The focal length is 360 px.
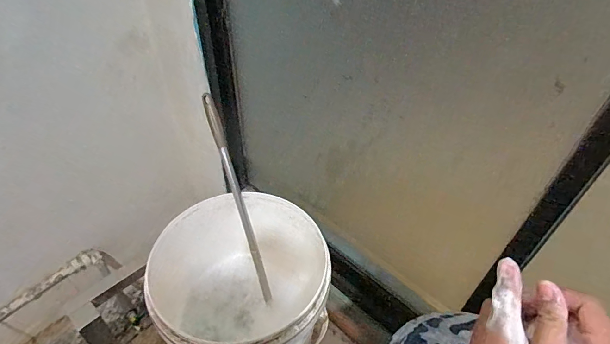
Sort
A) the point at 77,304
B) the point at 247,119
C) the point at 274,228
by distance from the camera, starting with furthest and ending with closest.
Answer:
1. the point at 77,304
2. the point at 247,119
3. the point at 274,228

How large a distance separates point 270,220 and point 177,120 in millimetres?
476

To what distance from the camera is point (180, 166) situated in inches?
44.45

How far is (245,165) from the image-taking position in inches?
39.41

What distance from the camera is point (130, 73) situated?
0.969 m

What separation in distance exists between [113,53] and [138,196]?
0.428m

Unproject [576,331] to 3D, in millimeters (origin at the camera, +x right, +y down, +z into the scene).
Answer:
(219, 128, 292)

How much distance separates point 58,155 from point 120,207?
0.234 metres

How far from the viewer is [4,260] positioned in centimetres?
90.4

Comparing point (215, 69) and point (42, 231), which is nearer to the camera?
point (215, 69)

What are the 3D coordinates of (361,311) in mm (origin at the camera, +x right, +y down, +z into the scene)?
(130, 322, 839)

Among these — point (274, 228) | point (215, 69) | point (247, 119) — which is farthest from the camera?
point (247, 119)

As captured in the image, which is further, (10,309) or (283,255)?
(10,309)

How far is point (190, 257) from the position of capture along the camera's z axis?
0.743 m

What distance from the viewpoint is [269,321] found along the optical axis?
2.417 ft

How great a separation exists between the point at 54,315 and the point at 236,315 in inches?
26.16

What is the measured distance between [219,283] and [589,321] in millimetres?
667

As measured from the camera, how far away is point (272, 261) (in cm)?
75.6

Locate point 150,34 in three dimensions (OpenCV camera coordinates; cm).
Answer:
(-40.7, -36.2, 95.6)

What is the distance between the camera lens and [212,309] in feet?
2.492

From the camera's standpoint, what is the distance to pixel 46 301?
1.007 metres

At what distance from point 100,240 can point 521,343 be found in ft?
3.578

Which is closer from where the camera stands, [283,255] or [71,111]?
[283,255]
